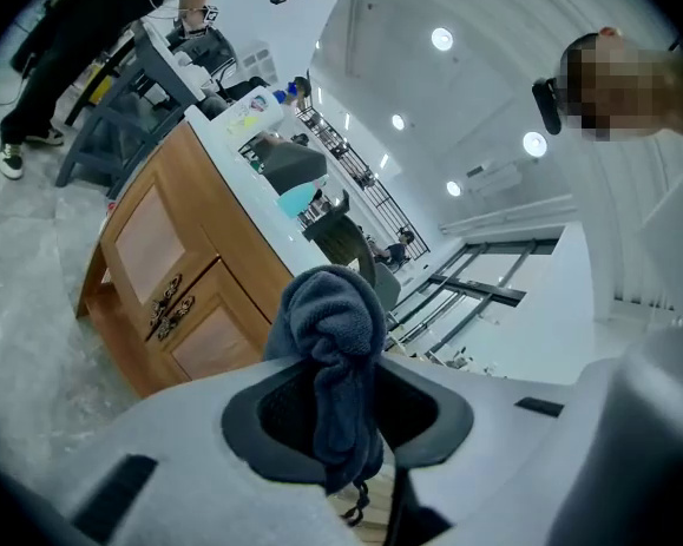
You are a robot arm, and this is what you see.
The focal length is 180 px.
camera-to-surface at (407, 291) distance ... 16.8 feet
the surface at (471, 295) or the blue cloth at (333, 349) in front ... the blue cloth at (333, 349)
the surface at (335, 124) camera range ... 16.1 feet
